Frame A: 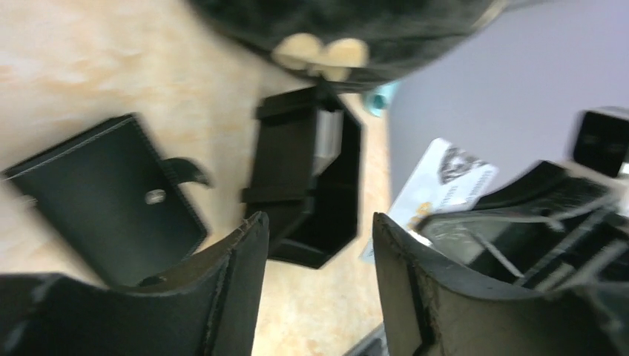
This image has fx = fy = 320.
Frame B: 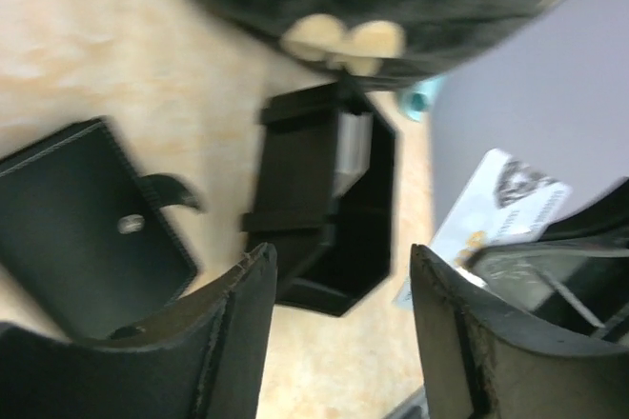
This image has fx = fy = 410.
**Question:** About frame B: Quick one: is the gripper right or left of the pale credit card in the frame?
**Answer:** left

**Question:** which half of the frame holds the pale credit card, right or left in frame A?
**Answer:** right

